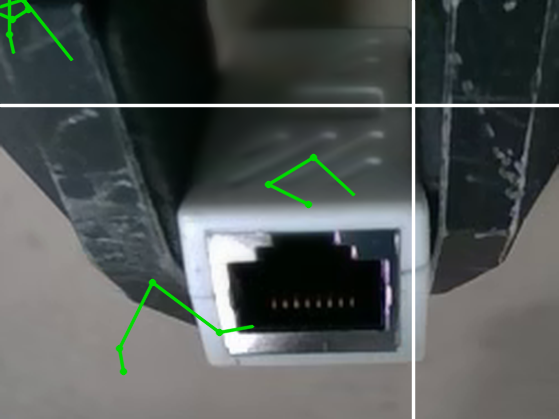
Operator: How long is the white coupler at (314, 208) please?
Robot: My estimate is 34 mm.
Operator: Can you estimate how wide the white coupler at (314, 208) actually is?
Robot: 20 mm
